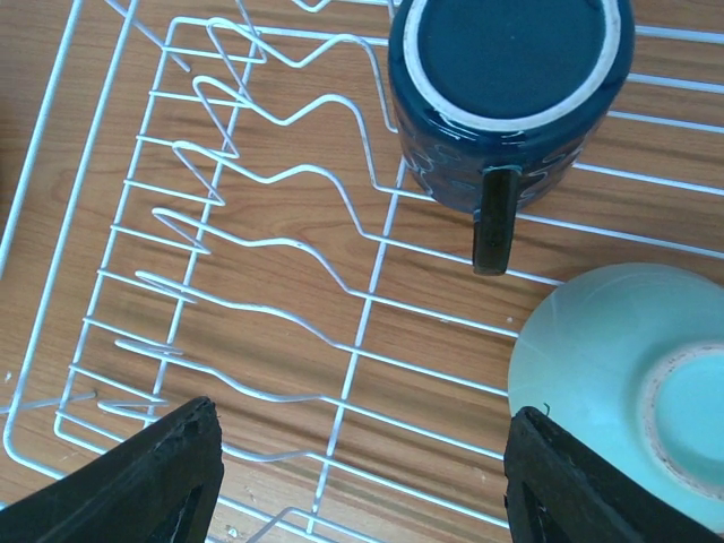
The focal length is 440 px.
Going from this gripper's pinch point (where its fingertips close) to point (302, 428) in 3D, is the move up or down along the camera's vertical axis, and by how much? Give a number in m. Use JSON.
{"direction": "down", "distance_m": 0.062}

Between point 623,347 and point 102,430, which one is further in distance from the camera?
point 102,430

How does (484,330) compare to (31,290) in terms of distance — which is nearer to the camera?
(484,330)

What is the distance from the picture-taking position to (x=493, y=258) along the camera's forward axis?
18.4 centimetres

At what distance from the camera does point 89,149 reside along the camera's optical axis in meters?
0.270

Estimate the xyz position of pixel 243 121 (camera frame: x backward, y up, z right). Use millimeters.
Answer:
(-288, 96, -77)

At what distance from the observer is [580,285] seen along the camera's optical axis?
0.208 metres

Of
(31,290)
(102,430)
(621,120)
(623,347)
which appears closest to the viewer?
(623,347)

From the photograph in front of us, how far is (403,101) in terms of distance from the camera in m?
0.162

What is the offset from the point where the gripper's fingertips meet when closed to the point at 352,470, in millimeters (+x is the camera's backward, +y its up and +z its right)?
(-158, -83, -7)

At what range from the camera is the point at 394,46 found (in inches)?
6.28

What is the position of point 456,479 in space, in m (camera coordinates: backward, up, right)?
(-0.243, -0.116, 0.052)

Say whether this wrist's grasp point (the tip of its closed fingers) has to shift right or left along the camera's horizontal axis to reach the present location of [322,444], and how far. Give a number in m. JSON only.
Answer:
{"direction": "left", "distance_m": 0.024}

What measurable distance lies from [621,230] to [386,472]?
18.7 centimetres

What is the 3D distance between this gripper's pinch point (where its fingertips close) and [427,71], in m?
0.120

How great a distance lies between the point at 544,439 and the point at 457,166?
118mm

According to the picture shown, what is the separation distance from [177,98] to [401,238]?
0.184 meters

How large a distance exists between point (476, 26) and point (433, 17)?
1.6 centimetres

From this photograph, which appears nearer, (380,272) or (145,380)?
(380,272)

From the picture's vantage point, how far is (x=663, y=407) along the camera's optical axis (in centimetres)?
15.2

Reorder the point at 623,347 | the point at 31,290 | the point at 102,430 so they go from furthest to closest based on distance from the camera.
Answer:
1. the point at 31,290
2. the point at 102,430
3. the point at 623,347

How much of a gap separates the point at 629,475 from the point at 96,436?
30.6 centimetres

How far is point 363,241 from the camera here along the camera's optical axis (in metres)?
0.266

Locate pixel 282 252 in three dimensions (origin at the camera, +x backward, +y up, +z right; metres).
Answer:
(-0.276, 0.010, -0.049)

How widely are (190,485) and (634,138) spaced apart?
0.868 feet

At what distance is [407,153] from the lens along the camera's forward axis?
0.207 meters

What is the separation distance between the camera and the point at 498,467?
239 mm
